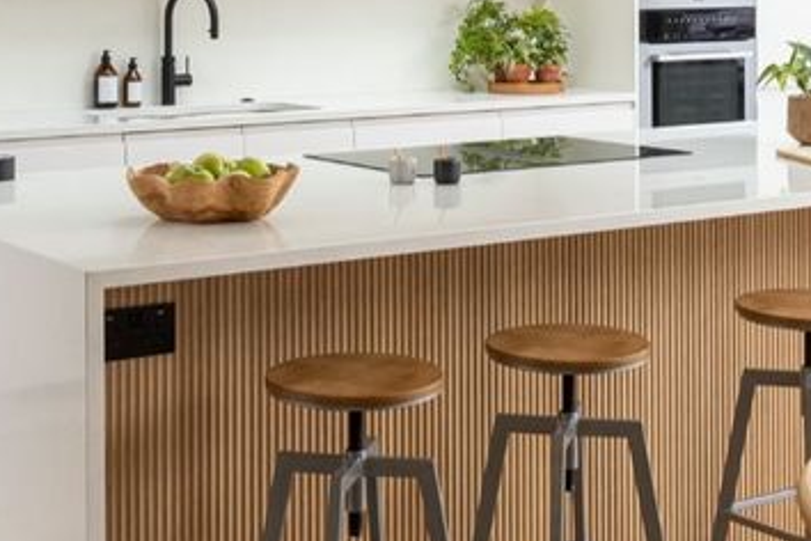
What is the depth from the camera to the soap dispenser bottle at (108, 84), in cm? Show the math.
Edge pixels: (106, 50), (106, 111)
Real size across the line of sight ≈ 20.6 cm
Size in pixels = 111 - 50 = 61 px
Focal length ≈ 1700 px
Depth = focal length · real size / size in pixels = 1700 · 20.6 / 61 = 574.1 cm
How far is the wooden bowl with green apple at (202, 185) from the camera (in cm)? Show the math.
Edge pixels: (126, 182), (295, 182)
Real size across the line of sight ≈ 29.4 cm
Size in pixels = 295 - 126 = 169 px
Depth = focal length · real size / size in pixels = 1700 · 29.4 / 169 = 295.7 cm
